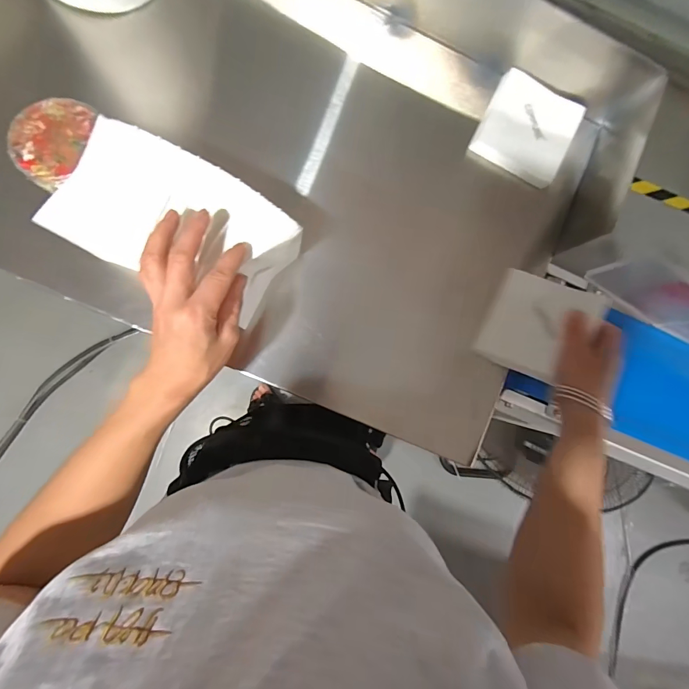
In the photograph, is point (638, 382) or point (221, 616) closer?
point (221, 616)

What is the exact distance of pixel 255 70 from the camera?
2.959 feet

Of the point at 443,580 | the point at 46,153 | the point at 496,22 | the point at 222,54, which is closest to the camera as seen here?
the point at 443,580

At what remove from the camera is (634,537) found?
55.60 inches

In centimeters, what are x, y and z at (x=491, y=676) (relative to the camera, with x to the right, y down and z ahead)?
(7.3, 16.4, 18.6)

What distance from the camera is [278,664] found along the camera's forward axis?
0.17 metres

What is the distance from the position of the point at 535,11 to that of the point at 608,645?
189.3 centimetres

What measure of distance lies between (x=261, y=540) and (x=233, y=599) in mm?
35

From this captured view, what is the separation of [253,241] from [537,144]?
1.333ft

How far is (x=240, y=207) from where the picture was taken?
35.0 centimetres

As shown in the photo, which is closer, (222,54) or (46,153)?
(46,153)

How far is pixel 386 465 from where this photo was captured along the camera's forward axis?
1323 mm

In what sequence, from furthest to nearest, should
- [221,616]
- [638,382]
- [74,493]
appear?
1. [638,382]
2. [74,493]
3. [221,616]

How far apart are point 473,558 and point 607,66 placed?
32.77 inches

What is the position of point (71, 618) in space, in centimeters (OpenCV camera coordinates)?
(-12.6, 12.6, 17.3)

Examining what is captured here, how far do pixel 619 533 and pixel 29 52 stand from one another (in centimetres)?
206.2

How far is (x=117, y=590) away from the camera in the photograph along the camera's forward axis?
0.19 metres

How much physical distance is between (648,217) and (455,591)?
177.1 cm

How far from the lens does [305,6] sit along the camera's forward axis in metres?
0.90

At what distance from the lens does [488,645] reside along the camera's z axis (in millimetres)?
201

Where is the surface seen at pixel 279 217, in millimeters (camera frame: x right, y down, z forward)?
(-61, -119, 354)

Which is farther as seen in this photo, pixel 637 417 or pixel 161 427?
pixel 637 417

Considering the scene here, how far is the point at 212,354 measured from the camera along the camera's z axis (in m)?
0.32
